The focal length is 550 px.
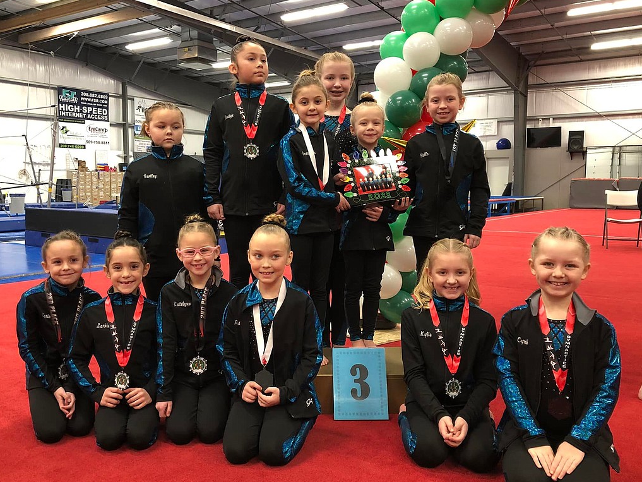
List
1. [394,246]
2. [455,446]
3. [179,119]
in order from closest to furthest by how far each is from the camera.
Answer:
[455,446], [179,119], [394,246]

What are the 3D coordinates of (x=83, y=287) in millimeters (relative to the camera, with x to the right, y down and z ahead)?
(-959, 188, 2192)

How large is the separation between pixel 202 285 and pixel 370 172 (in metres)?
0.90

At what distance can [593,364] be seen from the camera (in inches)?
66.6

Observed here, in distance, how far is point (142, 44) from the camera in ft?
48.2

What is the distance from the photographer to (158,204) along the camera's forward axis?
243 centimetres

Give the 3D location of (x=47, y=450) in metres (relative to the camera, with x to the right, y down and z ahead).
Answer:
(-0.96, 0.73, 1.90)

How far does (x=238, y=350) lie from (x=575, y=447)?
1.13 meters

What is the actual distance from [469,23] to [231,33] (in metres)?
9.24

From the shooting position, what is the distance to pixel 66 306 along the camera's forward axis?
2.14 meters

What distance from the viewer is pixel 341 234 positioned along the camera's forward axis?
2629mm

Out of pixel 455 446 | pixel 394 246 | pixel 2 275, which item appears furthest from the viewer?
pixel 2 275

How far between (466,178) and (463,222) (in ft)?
0.67

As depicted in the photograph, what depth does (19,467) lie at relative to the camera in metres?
1.77

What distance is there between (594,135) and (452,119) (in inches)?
636

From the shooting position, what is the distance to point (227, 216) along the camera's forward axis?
255 cm

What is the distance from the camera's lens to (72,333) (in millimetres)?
2081

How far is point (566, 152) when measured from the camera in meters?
17.0

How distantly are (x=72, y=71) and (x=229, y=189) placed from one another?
1442cm

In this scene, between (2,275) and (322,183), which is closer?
(322,183)

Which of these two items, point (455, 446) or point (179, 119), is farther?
point (179, 119)

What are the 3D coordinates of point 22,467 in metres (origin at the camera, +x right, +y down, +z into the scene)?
(-0.97, 0.74, 1.77)

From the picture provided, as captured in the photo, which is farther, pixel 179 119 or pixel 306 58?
pixel 306 58
